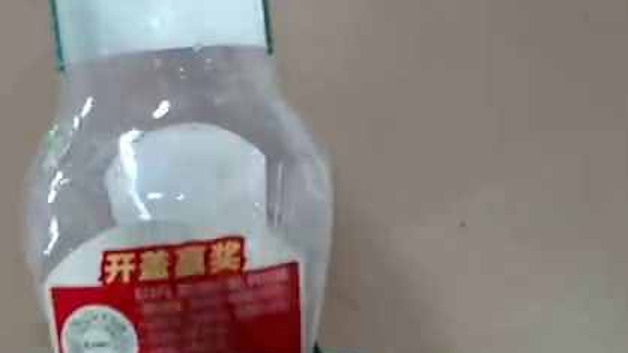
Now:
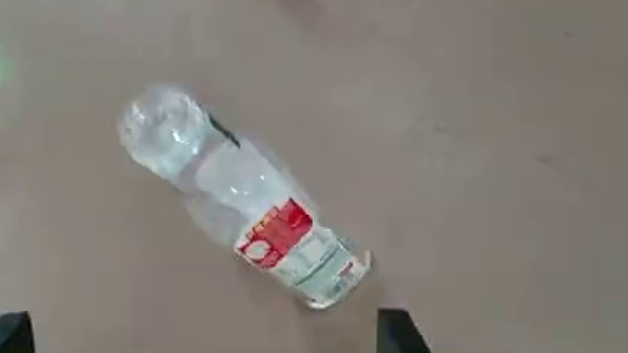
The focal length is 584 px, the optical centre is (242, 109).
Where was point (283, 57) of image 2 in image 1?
hidden
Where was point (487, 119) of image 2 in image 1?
[373, 299]
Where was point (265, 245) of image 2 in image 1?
out of view
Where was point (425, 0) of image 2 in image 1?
[332, 134]
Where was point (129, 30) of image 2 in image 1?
[9, 51]
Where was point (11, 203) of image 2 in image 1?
out of view
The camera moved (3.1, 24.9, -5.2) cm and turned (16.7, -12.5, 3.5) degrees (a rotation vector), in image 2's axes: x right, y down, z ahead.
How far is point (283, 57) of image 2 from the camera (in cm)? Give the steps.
In image 1: hidden, so can't triangulate
Estimated depth ≈ 56.1 cm
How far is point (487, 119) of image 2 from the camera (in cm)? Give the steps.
In image 1: (373, 299)
Lens distortion: small
Without the rotation = (373, 299) rotated by (-16.7, 12.5, -3.5) degrees = (573, 528)
Parallax in y = 528 - 119 = 409 px
Pixels from centre = 528 - 109 = 419 px
Depth = (focal length × move down - pixels from centre × move ahead) / parallax = (584 × 24.9 - 419 × (-5.2)) / 409 = (14541.6 - (-2178.8)) / 409 = 16720.4 / 409 = 40.9 cm
